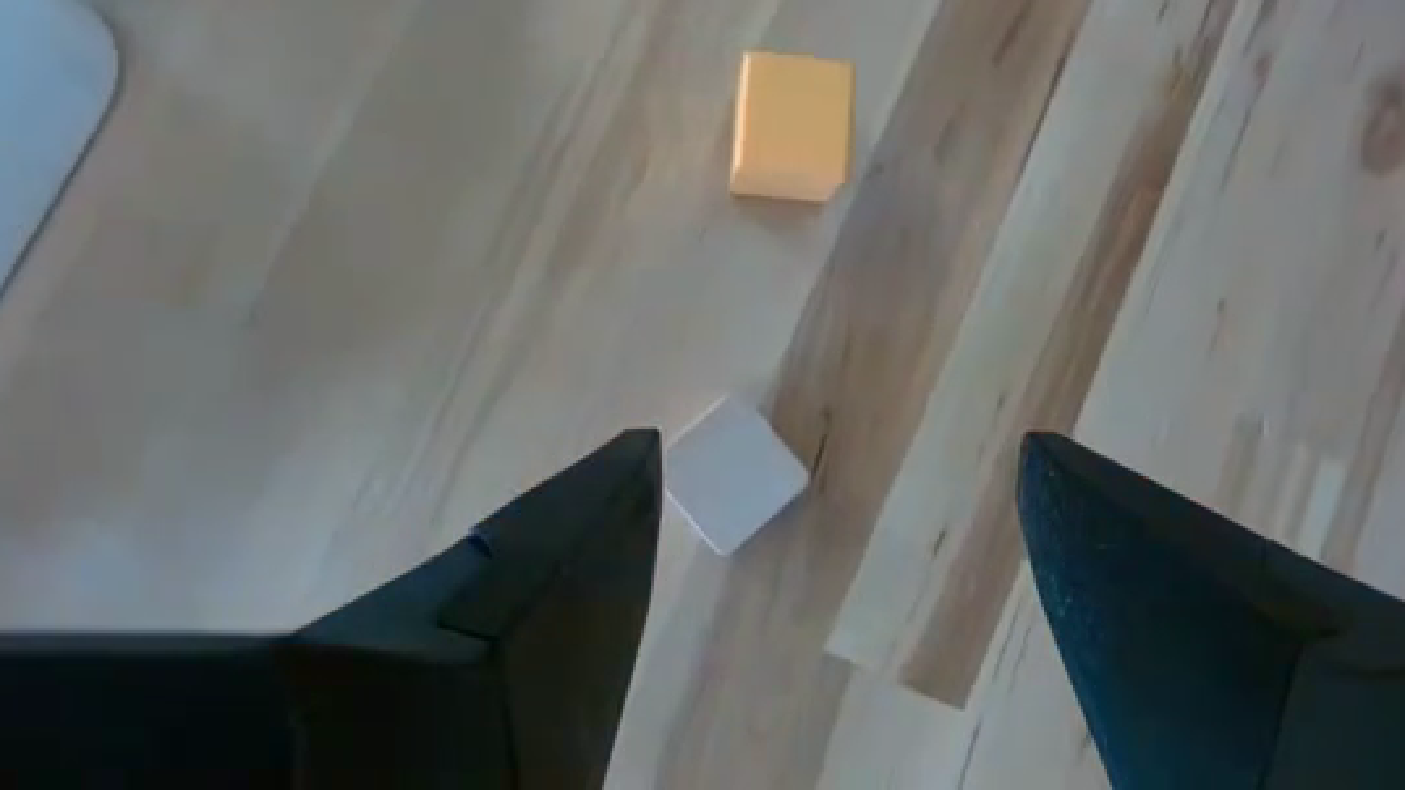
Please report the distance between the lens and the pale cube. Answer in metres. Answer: 0.203
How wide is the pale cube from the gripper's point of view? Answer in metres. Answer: 0.029
